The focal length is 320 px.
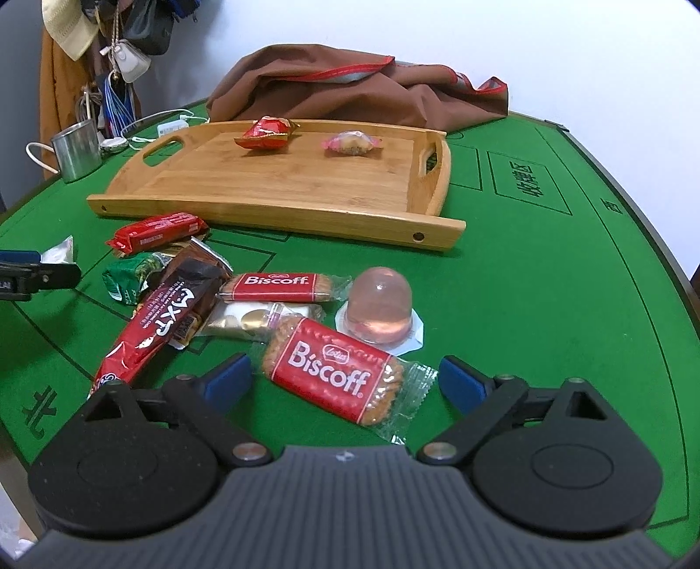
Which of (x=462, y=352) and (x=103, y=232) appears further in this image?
(x=103, y=232)

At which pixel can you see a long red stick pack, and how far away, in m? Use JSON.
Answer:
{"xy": [153, 332], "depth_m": 0.150}

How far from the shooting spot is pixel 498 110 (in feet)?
2.027

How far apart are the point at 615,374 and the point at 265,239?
0.270 m

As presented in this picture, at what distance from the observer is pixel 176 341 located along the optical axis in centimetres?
16.5

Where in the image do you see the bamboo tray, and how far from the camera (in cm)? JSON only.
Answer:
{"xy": [306, 192], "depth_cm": 28.2}

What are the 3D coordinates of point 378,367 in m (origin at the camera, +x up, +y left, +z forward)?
(-0.039, -0.015, 0.140)

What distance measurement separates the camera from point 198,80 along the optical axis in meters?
0.902

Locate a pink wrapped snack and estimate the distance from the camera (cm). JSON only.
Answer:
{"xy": [352, 144], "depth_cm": 34.1}

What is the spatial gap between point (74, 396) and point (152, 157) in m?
0.367

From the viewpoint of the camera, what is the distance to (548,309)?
19.2 cm

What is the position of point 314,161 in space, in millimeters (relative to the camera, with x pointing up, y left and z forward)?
(129, 32, 339)

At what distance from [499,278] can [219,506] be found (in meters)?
0.222

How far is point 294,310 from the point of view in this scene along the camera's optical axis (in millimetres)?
174

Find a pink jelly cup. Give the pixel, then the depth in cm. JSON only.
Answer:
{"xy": [380, 306], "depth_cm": 16.1}

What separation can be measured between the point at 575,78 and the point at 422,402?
0.904 metres

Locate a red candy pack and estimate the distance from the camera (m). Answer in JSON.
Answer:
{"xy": [264, 134], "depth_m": 0.345}

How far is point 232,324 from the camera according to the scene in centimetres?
16.7

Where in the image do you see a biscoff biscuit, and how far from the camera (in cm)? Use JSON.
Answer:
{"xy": [339, 370], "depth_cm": 14.1}

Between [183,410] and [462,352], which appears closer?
[183,410]

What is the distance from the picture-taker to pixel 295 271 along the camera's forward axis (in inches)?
8.59

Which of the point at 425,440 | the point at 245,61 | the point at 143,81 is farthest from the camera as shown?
the point at 143,81

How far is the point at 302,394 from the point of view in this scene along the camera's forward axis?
143 mm
